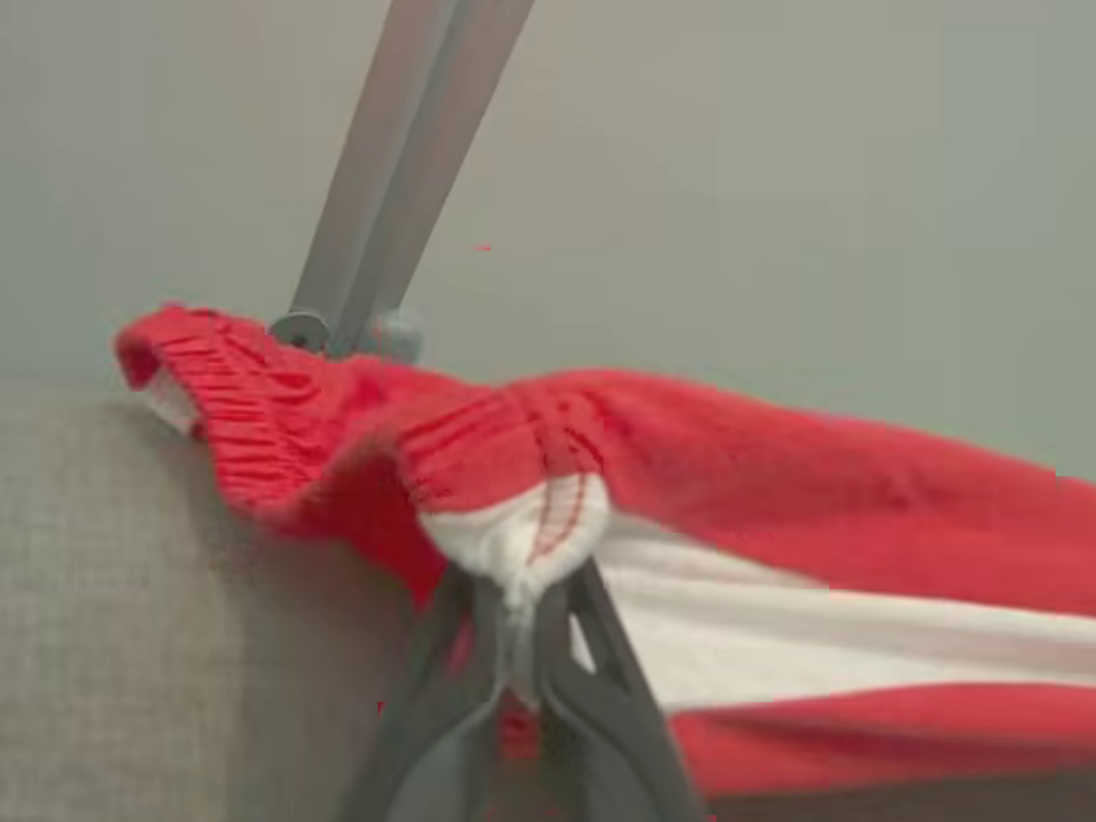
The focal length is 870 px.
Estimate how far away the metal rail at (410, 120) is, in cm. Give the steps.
Actual size ~ 5.7 cm
Edges: (356, 101), (471, 142)
Apparent size = sqrt((471 - 356)**2 + (142 - 101)**2) = 122 px
Depth = focal length * actual size / apparent size = 870 * 5.7 / 122 = 40.6 cm
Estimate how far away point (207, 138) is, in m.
0.370
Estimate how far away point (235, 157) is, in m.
0.380
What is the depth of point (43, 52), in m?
0.327
